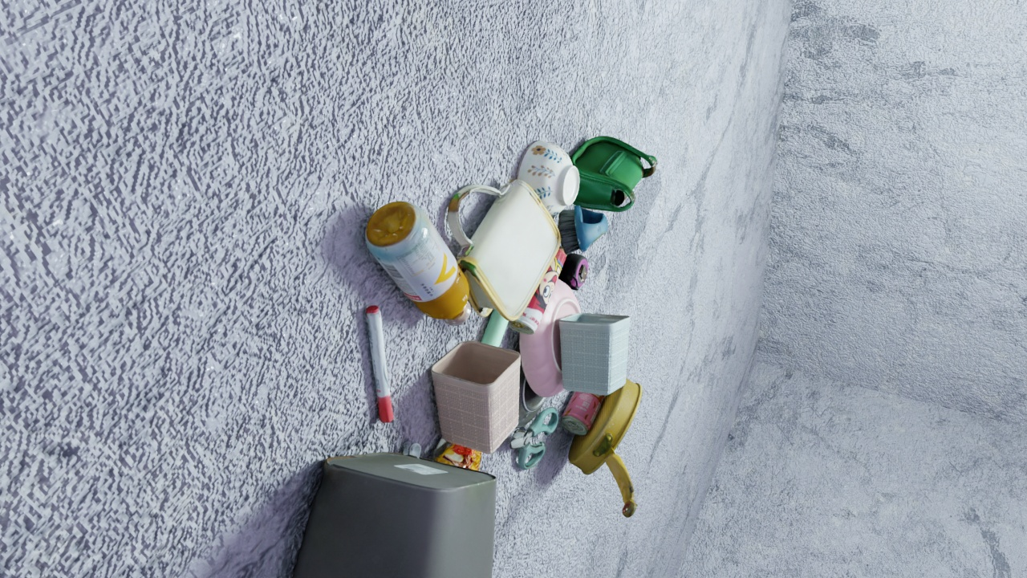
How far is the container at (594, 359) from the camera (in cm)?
112.9
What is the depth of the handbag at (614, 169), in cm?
115.8
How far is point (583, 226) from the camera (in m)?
1.045
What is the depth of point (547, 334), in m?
1.141
